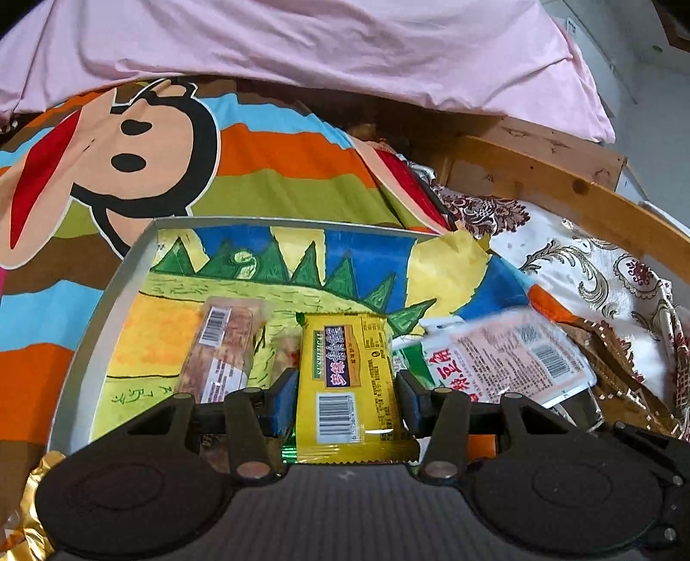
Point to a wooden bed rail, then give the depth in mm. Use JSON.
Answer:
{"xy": [539, 173], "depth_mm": 448}

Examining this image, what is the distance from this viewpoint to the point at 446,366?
0.703 feet

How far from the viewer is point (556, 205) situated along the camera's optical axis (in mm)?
432

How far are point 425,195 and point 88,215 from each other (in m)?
0.44

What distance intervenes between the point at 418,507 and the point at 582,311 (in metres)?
0.37

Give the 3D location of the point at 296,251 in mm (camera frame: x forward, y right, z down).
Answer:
(313, -52, -48)

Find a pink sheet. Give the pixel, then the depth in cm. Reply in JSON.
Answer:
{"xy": [302, 52], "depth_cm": 42.9}

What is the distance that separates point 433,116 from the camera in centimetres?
64.4

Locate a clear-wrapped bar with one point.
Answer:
(224, 350)

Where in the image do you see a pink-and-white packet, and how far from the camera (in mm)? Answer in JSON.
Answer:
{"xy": [509, 358], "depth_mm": 206}

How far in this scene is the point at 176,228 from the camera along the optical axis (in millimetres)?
280

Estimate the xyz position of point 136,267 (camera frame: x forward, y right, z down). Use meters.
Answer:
(0.236, -0.186, -0.029)

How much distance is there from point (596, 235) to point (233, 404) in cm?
52.0

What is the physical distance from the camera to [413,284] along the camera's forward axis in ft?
1.05

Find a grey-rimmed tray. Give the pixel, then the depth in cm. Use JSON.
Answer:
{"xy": [125, 276], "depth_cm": 21.7}

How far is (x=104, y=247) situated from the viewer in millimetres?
239

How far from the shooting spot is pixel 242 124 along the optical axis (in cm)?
38.1

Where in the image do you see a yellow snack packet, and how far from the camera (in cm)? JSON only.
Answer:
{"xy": [349, 367], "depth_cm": 15.1}

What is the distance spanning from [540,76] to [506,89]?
0.12 metres

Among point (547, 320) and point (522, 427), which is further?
point (547, 320)

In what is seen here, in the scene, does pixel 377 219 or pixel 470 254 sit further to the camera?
pixel 377 219

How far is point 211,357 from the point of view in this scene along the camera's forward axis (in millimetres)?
173

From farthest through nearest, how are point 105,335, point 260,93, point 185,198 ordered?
1. point 260,93
2. point 185,198
3. point 105,335
